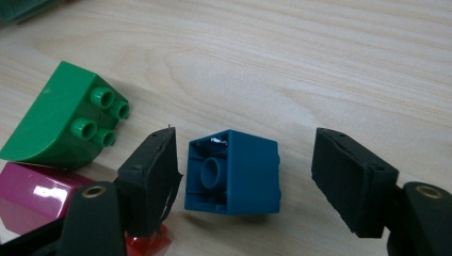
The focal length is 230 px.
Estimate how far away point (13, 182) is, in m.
0.090
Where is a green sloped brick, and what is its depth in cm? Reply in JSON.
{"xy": [64, 123], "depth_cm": 9.6}
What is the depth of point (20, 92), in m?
0.138
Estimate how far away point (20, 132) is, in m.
0.096
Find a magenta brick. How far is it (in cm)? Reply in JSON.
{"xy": [32, 194], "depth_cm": 8.8}
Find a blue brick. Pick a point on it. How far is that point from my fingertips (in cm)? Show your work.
Where the fingertips would meet: at (243, 141), depth ≈ 11.2 cm
Blue brick: at (233, 171), depth ≈ 9.4 cm
Ahead = object depth - fingertip depth = 9.4 - 11.2 = -1.8 cm
Right of the fingertips ≈ -0.5 cm
Down from the fingertips ≈ 1.1 cm
Straight-line distance = √(ahead² + right² + down²) = √((-1.8)² + (-0.5)² + 1.1²) = 2.2 cm
